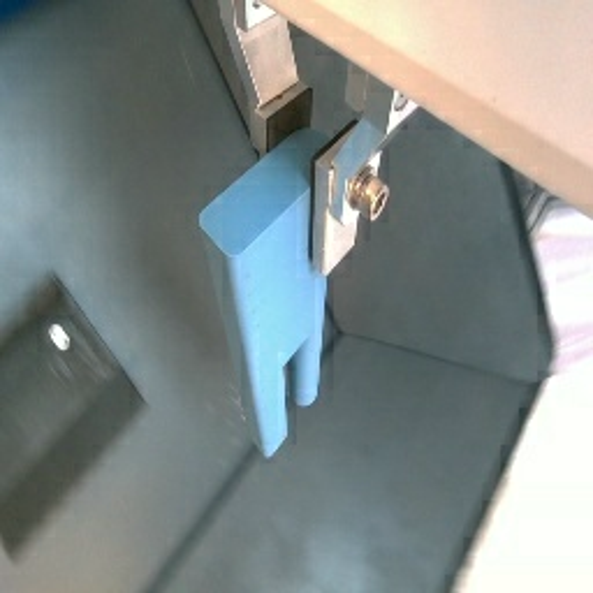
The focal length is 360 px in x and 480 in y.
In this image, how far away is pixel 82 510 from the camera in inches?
12.31

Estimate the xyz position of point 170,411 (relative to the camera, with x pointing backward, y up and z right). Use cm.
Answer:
(-35.0, -8.4, -11.6)

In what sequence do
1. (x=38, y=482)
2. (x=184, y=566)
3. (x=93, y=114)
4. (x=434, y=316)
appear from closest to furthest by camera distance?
(x=38, y=482)
(x=93, y=114)
(x=184, y=566)
(x=434, y=316)

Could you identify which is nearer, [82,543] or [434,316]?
[82,543]

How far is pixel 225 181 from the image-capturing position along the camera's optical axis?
1.226ft

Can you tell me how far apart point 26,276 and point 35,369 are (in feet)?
0.185

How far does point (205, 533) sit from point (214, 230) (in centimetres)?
31.3

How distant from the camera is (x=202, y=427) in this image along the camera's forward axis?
1.207ft

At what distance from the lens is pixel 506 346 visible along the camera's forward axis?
41.1 centimetres

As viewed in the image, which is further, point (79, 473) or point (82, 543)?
point (82, 543)

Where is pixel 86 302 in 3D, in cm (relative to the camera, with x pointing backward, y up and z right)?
(-31.1, -0.4, -17.5)

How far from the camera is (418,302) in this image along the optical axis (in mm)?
412

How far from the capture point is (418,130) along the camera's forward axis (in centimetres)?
34.7

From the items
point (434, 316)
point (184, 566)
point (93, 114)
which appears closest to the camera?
point (93, 114)

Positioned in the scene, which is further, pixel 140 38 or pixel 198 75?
pixel 198 75

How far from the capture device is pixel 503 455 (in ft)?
1.281

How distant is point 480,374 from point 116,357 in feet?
1.305

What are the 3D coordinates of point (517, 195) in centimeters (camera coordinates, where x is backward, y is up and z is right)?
(-36.5, 7.7, 23.3)

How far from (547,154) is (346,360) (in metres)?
0.381

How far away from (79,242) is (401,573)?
0.374m

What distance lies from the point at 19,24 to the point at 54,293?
16.0 cm

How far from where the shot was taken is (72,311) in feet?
0.982

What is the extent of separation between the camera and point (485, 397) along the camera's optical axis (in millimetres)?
416
